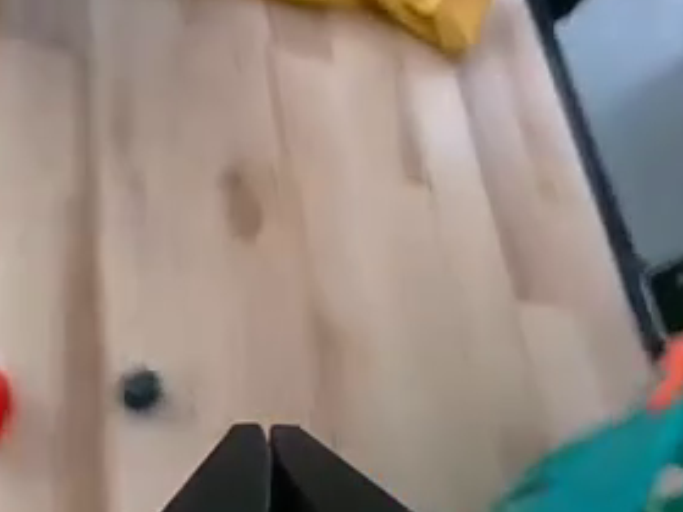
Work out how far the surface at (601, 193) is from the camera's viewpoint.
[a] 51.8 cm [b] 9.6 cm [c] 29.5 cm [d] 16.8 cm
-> [a]
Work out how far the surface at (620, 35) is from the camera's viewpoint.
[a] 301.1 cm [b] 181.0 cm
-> [a]
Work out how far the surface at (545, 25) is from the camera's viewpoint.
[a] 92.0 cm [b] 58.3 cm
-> [b]
